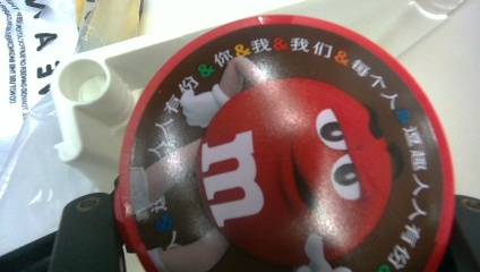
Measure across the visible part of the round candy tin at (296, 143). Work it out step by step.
Physical span ≈ 8.0 cm
Opposite edges: (125, 143), (445, 143)
Span in the image = 445 − 125 = 320 px
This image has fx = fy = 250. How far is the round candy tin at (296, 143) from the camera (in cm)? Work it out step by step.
Depth = focal length × physical span / span in the image = 250 × 8.0 / 320 = 6.2 cm
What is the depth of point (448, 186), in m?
0.059
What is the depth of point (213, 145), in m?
0.061
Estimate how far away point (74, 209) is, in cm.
6.8
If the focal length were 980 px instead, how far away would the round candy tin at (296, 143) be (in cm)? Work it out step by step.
Depth = focal length × physical span / span in the image = 980 × 8.0 / 320 = 24.5 cm
